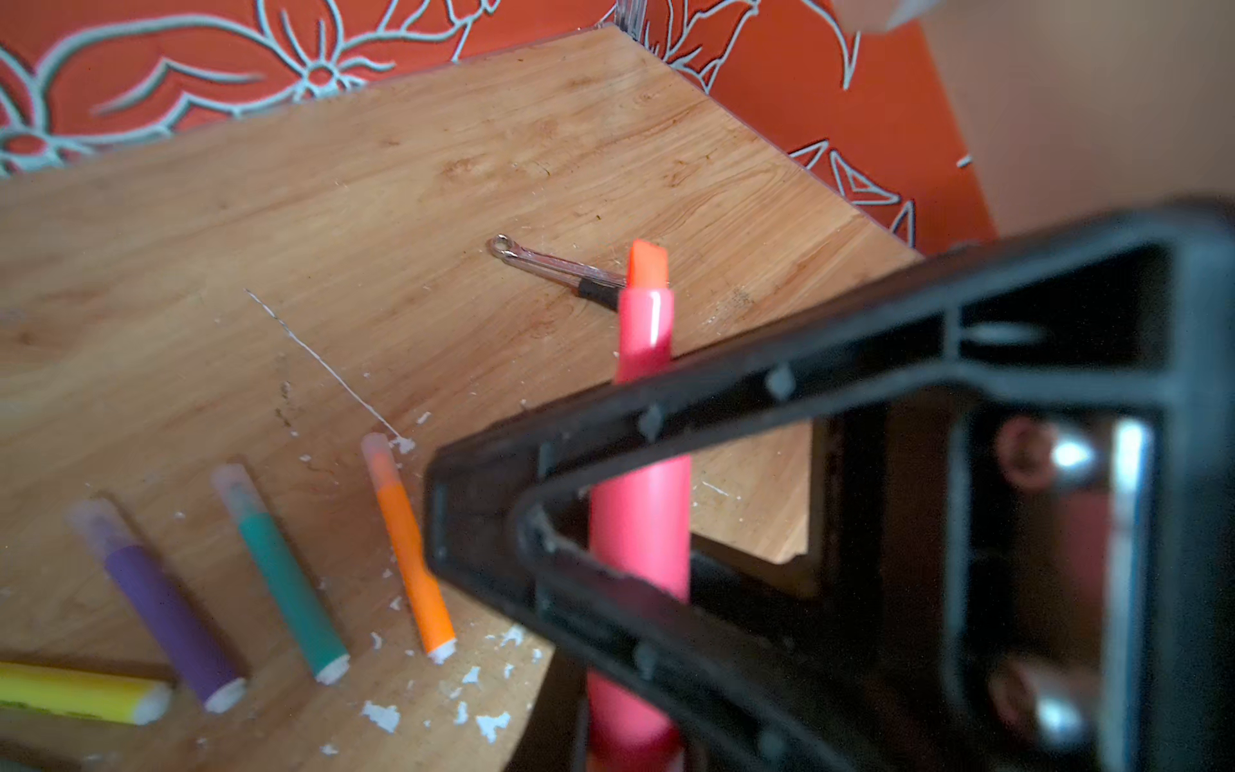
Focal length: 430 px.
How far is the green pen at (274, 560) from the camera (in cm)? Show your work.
True span ≈ 13.6 cm
Edges: (224, 465), (338, 679)
Span in the image = √((338 - 224)² + (679 - 465)²) = 242 px
Distance from the camera = focal length · true span / span in the image = 430 · 13.6 / 242 = 24.2 cm
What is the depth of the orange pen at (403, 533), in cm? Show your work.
True span ≈ 13.5 cm
Edges: (370, 433), (445, 659)
Span in the image = √((445 - 370)² + (659 - 433)²) = 238 px
Distance from the camera = focal length · true span / span in the image = 430 · 13.5 / 238 = 24.4 cm
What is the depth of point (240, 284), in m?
0.326
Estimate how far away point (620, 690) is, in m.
0.066
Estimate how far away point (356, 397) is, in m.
0.302
